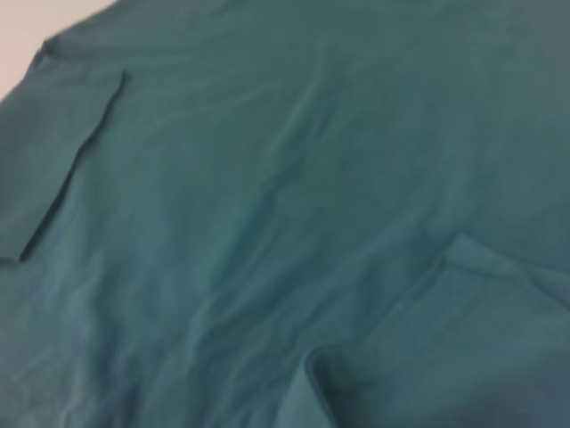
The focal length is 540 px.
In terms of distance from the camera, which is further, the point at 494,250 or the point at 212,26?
the point at 212,26

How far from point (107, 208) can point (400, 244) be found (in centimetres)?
19.3

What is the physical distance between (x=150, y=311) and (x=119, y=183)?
0.112m

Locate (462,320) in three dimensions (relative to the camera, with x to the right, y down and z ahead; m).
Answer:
(0.084, 0.051, 0.264)

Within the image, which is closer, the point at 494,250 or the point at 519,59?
the point at 494,250

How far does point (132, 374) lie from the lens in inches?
10.90

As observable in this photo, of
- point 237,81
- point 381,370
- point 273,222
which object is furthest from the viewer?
point 237,81

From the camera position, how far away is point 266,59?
43.2 centimetres

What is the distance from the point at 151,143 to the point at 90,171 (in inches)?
1.85

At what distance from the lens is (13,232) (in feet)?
1.173

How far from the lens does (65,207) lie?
36.6 cm

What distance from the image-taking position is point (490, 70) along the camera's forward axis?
375 mm

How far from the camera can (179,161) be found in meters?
0.374

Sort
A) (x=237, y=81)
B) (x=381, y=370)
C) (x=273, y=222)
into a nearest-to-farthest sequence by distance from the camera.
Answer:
1. (x=381, y=370)
2. (x=273, y=222)
3. (x=237, y=81)

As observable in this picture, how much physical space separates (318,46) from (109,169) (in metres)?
0.187

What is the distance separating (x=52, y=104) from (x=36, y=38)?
11.9cm

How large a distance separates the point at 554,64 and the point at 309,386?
27.5cm

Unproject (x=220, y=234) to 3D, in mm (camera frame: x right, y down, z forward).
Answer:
(-42, 12, 325)

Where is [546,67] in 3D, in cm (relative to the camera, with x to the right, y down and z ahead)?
(17.3, -10.1, 36.9)

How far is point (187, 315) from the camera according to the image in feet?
0.965

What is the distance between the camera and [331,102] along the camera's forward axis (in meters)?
0.384

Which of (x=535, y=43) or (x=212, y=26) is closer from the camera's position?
(x=535, y=43)

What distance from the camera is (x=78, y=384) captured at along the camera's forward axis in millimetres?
278
